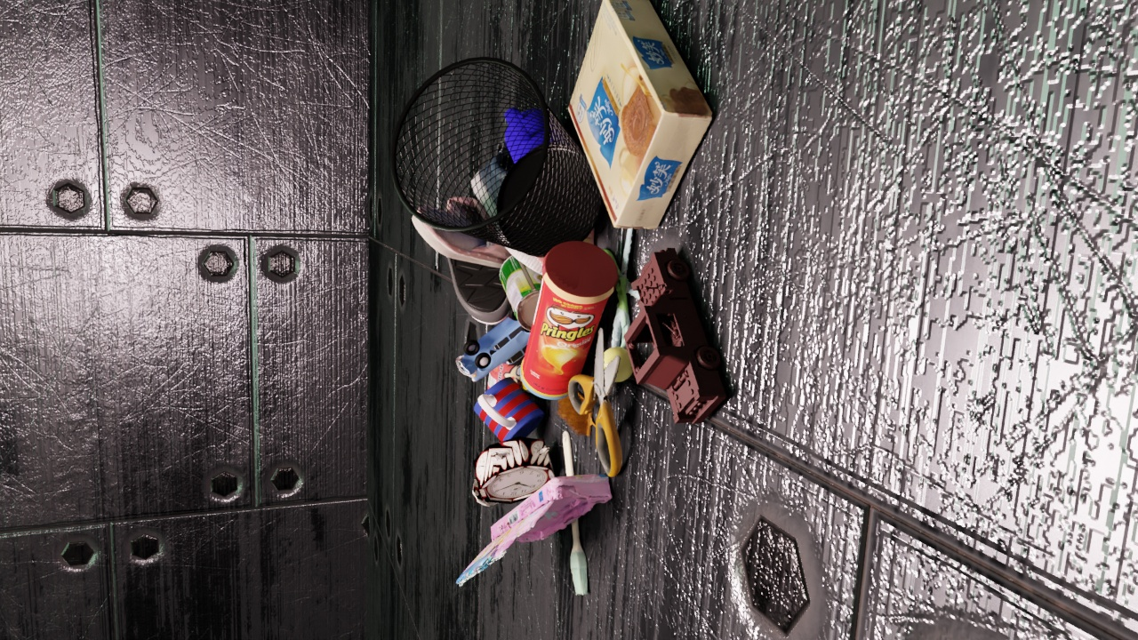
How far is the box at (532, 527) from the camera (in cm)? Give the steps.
Edge pixels: (456, 580), (610, 486)
Physical span across the line of sight ≈ 23.1 cm
Span in pixels = √((610 - 456)² + (580 - 486)²) = 180 px
Focal length ≈ 820 px
Distance from the camera = focal length × physical span / span in pixels = 820 × 23.1 / 180 = 105.2 cm
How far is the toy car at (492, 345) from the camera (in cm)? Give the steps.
Edge pixels: (458, 371), (523, 327)
Physical span across the line of sight ≈ 11.3 cm
Span in pixels = √((523 - 458)² + (371 - 327)²) = 78 px
Distance from the camera = focal length × physical span / span in pixels = 820 × 11.3 / 78 = 118.8 cm
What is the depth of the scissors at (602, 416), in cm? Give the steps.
Edge pixels: (601, 330), (605, 474)
Physical span across the line of sight ≈ 16.3 cm
Span in pixels = √((605 - 601)² + (474 - 330)²) = 144 px
Distance from the camera = focal length × physical span / span in pixels = 820 × 16.3 / 144 = 92.8 cm
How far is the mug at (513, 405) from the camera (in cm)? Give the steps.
Edge pixels: (489, 388), (529, 434)
Physical span across the line of sight ≈ 8.9 cm
Span in pixels = √((529 - 489)² + (434 - 388)²) = 61 px
Distance from the camera = focal length × physical span / span in pixels = 820 × 8.9 / 61 = 119.6 cm
